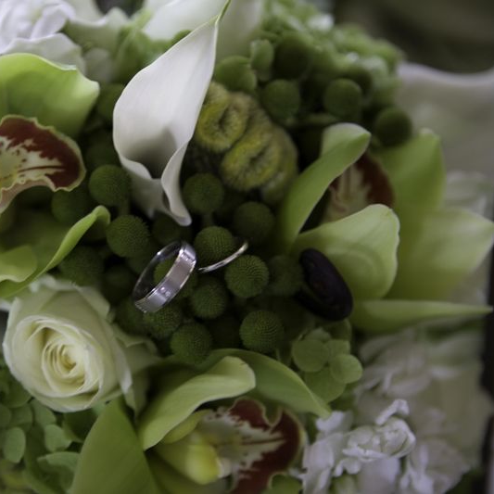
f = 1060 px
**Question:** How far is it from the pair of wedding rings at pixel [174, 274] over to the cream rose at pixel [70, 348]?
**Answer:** about 3.9 centimeters

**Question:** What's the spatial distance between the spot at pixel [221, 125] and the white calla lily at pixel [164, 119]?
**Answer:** about 2.0 centimeters

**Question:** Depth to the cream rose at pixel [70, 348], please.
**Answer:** about 29.9 centimeters

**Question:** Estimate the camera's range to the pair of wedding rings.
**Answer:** about 28.4 centimeters

